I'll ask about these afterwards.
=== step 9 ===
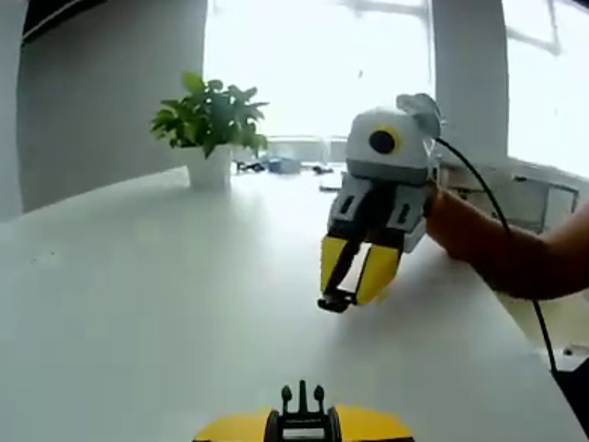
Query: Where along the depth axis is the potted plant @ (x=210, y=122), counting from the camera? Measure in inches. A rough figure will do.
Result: around 34 inches
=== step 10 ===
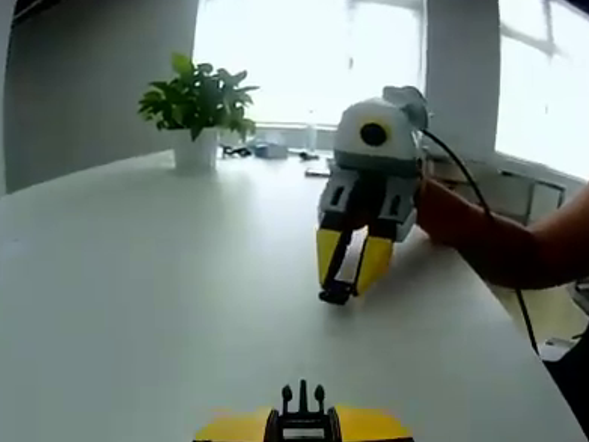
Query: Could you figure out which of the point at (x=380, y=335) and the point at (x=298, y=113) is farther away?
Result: the point at (x=298, y=113)
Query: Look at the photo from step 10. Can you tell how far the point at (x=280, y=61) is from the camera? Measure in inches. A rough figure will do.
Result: around 88 inches
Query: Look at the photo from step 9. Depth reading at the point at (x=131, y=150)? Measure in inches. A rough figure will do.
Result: around 96 inches
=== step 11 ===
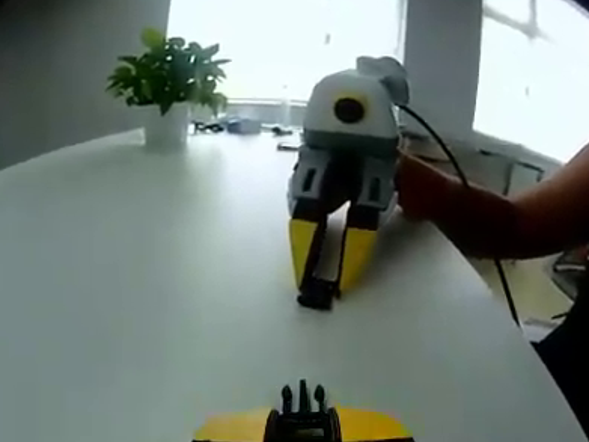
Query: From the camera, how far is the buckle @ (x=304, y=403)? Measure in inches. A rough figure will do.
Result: around 5 inches
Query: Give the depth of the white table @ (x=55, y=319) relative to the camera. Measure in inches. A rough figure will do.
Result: around 6 inches
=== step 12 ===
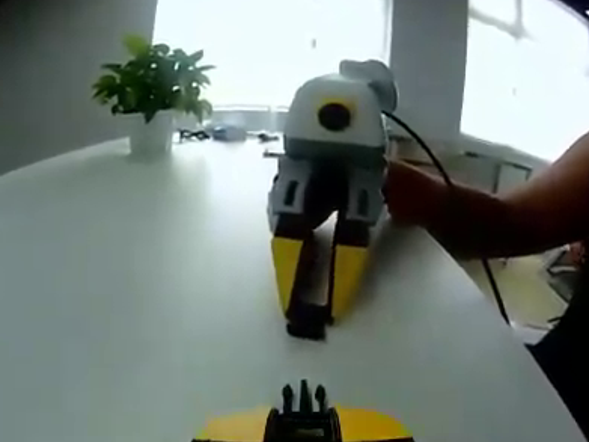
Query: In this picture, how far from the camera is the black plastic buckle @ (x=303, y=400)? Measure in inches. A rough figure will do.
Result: around 5 inches
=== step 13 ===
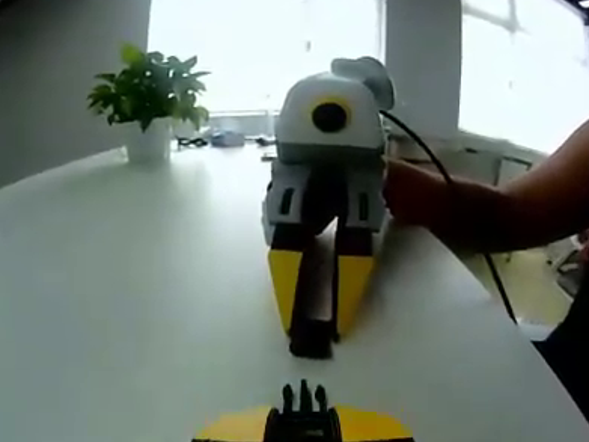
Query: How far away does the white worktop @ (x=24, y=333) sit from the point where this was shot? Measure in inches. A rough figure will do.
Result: around 6 inches
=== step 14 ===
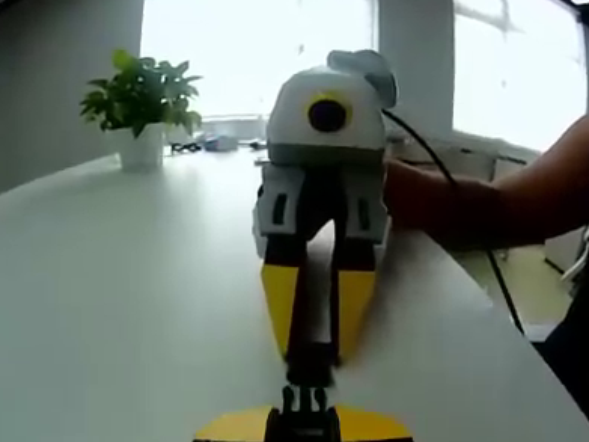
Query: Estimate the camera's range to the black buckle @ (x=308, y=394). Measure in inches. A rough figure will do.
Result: around 5 inches
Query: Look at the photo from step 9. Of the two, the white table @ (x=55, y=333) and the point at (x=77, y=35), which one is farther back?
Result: the point at (x=77, y=35)
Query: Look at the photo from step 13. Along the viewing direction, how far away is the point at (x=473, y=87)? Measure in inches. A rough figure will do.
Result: around 84 inches
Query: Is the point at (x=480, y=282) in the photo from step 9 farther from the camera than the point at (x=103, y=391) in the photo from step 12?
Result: yes
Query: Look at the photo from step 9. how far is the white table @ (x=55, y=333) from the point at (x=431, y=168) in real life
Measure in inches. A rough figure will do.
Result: around 15 inches
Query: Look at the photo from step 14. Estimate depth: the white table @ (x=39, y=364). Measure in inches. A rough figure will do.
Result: around 5 inches
